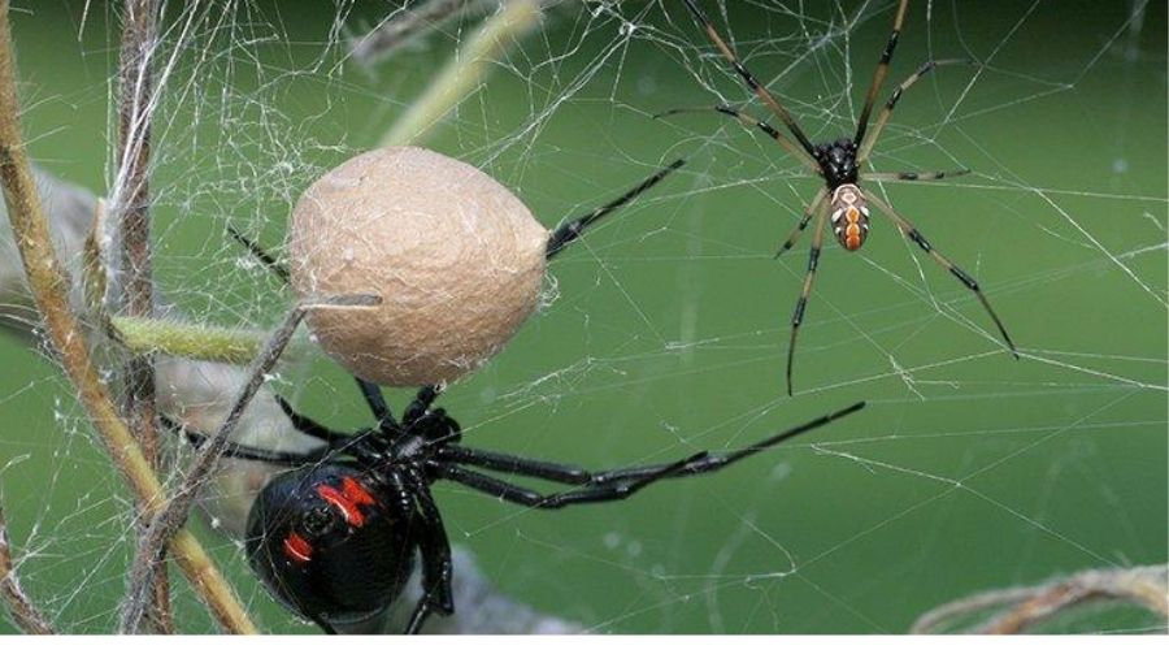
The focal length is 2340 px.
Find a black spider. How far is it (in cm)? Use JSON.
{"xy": [392, 503], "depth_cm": 12.6}
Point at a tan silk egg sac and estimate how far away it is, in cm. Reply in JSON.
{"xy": [414, 264], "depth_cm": 10.1}
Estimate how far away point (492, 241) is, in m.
0.10
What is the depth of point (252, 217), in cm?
11.8
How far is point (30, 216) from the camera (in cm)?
9.5
